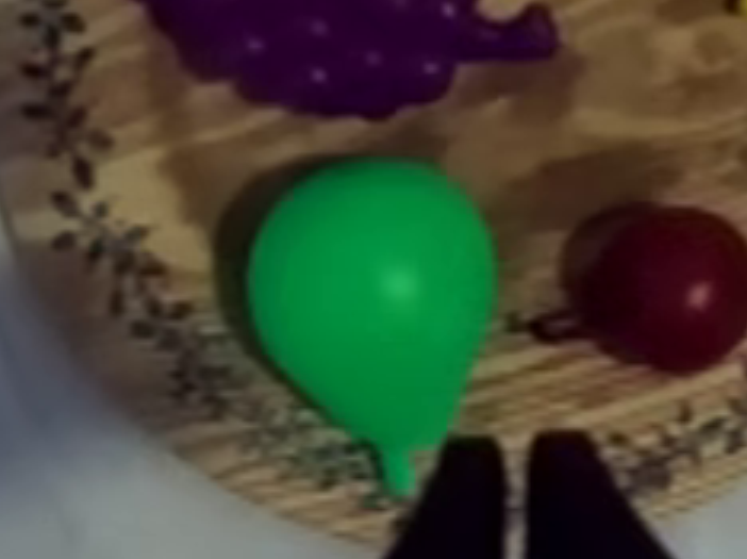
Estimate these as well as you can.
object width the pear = 2.8 inches
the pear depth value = 13.0 inches
